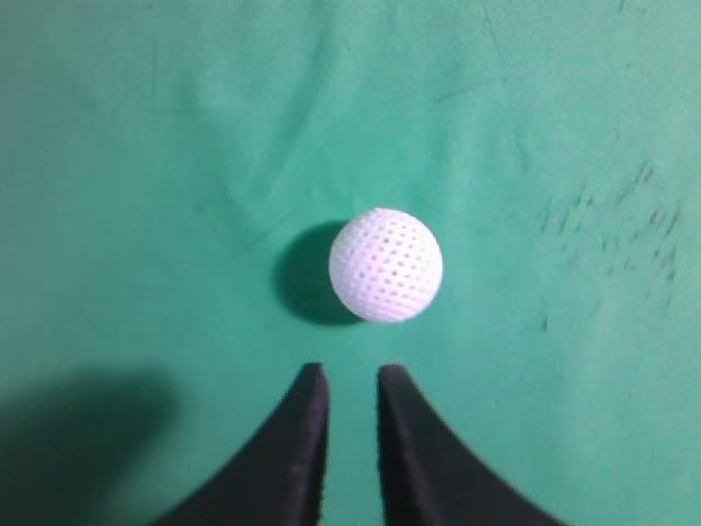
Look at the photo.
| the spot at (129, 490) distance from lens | 22 cm |
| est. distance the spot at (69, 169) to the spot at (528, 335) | 20 cm |
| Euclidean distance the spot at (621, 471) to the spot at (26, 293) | 25 cm |
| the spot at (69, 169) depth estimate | 22 cm |
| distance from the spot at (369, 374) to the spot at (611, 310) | 10 cm |
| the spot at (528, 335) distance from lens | 22 cm |
